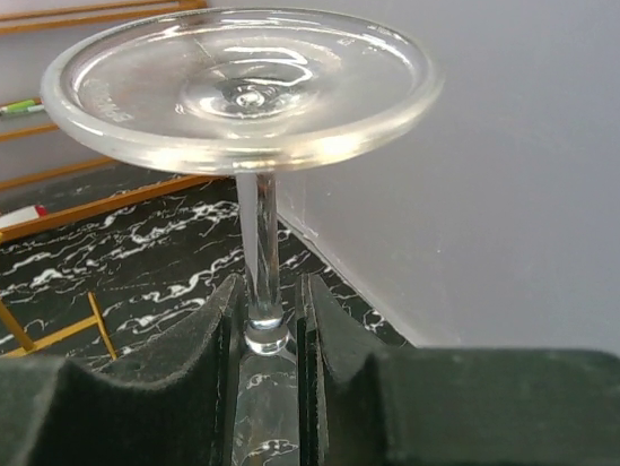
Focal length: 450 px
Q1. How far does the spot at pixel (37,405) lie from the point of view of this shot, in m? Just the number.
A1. 0.032

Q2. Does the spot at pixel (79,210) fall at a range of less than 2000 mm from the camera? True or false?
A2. True

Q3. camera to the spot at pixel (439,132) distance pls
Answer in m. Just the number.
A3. 0.427

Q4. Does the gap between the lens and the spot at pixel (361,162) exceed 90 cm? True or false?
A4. False

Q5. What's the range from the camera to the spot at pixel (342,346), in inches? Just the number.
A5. 3.3

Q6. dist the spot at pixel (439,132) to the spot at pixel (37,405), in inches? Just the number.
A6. 17.1

